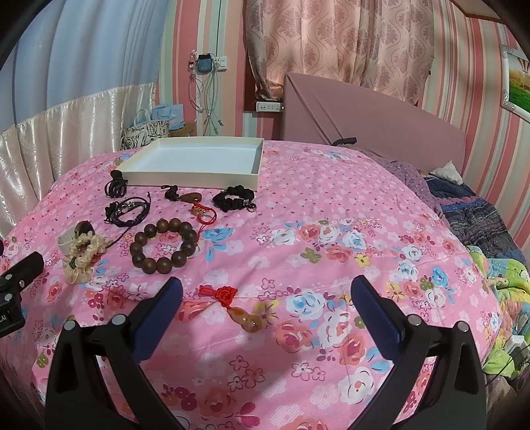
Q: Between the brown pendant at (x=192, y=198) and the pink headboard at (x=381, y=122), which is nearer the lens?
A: the brown pendant
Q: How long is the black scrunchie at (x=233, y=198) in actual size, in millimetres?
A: 71 millimetres
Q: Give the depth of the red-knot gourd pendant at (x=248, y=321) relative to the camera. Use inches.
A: 6.9 inches
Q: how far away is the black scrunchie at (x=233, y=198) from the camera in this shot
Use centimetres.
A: 34.4 centimetres
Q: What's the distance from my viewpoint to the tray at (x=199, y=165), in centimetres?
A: 44.8 centimetres
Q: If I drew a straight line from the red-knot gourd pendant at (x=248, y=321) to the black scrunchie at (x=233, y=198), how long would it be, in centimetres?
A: 21.7 centimetres
